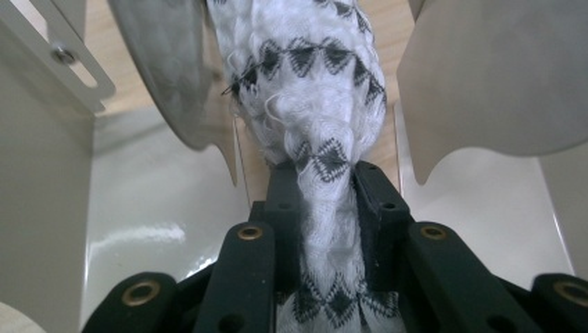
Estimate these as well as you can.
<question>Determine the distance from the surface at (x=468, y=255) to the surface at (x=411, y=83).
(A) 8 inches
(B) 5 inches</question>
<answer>(B)</answer>
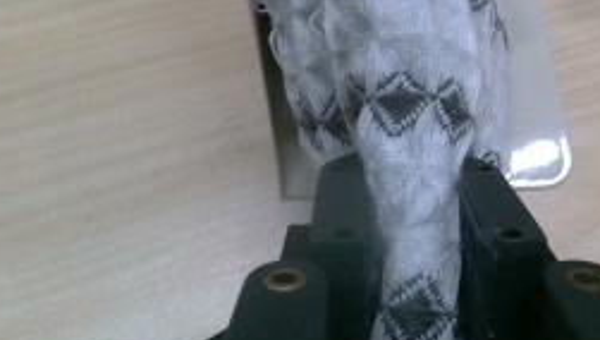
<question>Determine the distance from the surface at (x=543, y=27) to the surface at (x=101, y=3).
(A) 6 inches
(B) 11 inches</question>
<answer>(A)</answer>
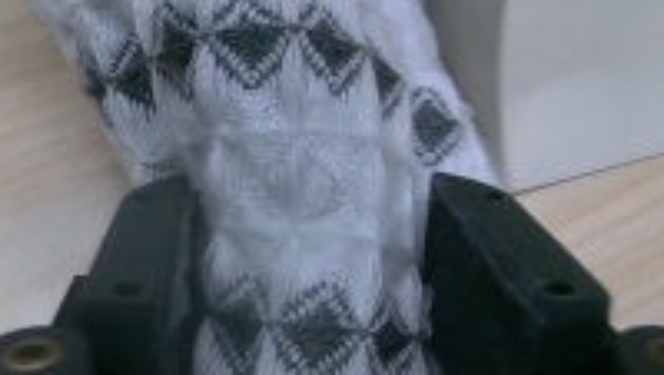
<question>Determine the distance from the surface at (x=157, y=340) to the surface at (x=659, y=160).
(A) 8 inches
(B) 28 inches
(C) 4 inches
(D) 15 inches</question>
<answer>(C)</answer>
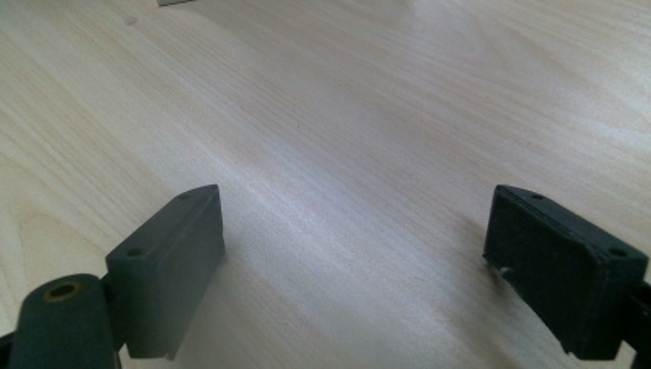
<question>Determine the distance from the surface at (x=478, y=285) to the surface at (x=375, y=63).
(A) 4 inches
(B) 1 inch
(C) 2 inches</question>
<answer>(A)</answer>
